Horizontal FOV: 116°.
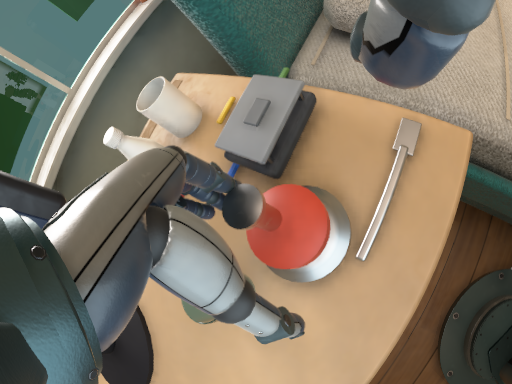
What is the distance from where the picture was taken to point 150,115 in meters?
0.407

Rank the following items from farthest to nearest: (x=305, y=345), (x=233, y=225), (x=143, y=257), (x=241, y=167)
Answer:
(x=241, y=167) → (x=305, y=345) → (x=233, y=225) → (x=143, y=257)

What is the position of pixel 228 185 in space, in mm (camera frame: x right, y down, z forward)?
(-20, -5, 181)

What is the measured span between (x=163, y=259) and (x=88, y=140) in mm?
1096

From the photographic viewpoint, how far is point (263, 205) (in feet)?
0.576

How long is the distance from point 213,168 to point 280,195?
11.9 cm

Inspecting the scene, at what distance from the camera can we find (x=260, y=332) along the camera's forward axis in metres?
0.107

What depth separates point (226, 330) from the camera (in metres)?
0.334

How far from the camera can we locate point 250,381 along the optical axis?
0.293 m

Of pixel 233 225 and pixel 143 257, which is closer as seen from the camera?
pixel 143 257

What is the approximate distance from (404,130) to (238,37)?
0.455 m

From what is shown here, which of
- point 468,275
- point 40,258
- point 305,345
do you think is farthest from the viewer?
point 468,275

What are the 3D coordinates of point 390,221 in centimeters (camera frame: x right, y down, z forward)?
(16.5, 3.6, 27.9)

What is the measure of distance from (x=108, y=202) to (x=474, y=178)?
2.599 feet

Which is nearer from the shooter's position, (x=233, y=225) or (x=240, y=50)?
(x=233, y=225)

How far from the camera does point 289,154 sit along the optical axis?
0.340 m

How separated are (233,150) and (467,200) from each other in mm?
868

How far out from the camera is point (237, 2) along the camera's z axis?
0.473 metres

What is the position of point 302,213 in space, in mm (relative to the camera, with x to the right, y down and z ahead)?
(46, 21, 246)

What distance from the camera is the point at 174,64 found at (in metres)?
1.092

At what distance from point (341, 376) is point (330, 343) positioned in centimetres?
5.0

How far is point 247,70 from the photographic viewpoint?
648mm
